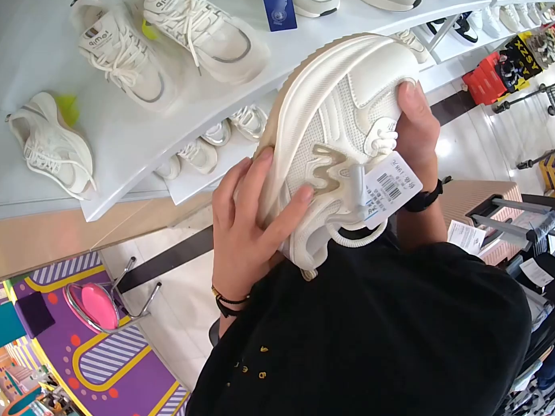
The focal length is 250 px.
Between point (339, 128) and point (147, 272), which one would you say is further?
point (147, 272)

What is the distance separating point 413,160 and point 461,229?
2.244 feet

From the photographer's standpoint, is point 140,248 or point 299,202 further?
point 140,248

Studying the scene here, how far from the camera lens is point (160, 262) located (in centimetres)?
155.2

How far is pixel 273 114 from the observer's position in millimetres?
202

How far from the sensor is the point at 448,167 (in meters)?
1.277

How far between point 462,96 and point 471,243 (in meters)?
1.225

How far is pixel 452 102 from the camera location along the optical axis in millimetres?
1302

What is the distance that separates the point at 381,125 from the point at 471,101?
181.3 cm

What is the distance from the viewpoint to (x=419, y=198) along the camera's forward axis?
286 mm

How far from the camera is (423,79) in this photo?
118.7cm

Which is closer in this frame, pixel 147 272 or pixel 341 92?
pixel 341 92

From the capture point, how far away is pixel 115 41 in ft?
0.677

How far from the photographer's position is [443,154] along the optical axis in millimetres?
1258

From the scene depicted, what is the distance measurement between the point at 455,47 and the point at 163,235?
1.833 m

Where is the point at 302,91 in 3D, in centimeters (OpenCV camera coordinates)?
(2.0, -9.4, 18.1)

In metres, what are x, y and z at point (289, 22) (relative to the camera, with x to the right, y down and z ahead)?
(0.019, -0.290, 0.305)

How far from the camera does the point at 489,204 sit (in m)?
0.665

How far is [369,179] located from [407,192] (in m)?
0.035

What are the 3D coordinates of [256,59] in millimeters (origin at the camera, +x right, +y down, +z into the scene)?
(-28, -193, 277)

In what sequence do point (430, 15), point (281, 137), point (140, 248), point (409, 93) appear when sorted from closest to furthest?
1. point (409, 93)
2. point (281, 137)
3. point (430, 15)
4. point (140, 248)

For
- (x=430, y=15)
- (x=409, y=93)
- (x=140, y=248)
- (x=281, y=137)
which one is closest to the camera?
(x=409, y=93)

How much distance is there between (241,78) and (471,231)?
0.859m
